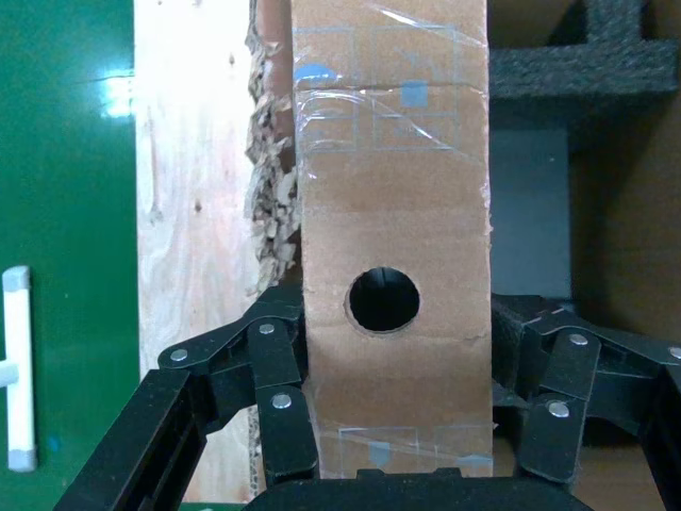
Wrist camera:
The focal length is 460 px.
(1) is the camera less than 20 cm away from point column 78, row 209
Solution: No
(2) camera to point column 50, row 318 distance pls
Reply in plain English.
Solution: 49.9 cm.
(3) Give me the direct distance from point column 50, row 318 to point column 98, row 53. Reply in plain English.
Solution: Around 28.0 cm, point to point.
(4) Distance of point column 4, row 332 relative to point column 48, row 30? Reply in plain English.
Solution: It comes to 32.2 cm.
